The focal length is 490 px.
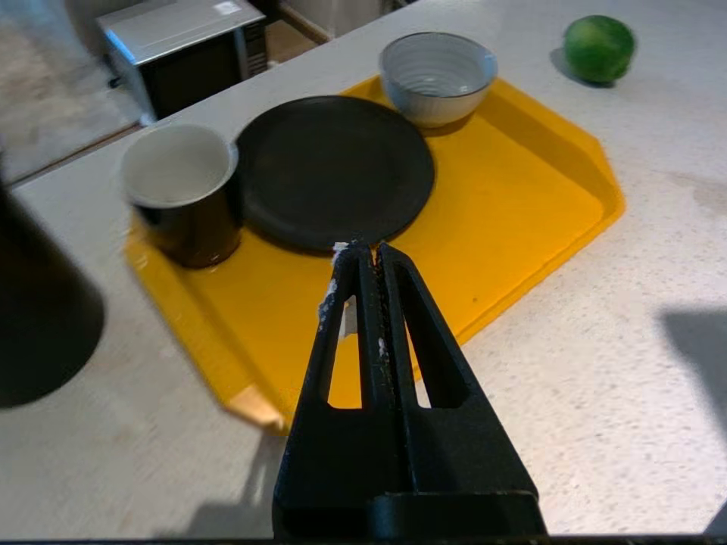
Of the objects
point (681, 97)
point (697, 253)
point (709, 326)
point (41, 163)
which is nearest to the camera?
point (709, 326)

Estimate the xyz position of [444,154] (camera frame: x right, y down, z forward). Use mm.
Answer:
(83, -124, 526)

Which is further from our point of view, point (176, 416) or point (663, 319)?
point (663, 319)

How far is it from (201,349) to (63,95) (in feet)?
7.060

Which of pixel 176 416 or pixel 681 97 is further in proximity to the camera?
pixel 681 97

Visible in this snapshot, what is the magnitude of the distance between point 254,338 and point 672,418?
1.063 ft

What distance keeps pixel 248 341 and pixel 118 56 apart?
1763 millimetres

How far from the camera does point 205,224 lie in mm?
371

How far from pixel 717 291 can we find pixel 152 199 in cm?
49.4

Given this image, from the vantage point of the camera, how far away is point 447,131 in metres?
0.542

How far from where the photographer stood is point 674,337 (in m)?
0.417

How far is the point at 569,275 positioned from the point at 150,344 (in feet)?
1.198

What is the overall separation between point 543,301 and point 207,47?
1.692 meters

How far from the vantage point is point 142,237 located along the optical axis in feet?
1.322

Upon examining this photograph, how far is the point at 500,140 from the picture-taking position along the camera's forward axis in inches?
21.38

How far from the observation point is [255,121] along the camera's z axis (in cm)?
50.4

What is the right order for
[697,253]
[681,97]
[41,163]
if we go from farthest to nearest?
1. [41,163]
2. [681,97]
3. [697,253]

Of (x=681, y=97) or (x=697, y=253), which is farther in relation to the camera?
(x=681, y=97)

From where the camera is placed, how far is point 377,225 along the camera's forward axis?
0.453 metres

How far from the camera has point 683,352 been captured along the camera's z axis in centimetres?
41.0

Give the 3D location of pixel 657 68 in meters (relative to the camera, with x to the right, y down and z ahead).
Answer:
(0.358, -0.250, 0.626)

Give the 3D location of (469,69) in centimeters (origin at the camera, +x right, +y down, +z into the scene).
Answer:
(11.3, -22.2, 54.5)

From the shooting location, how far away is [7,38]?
220.7cm
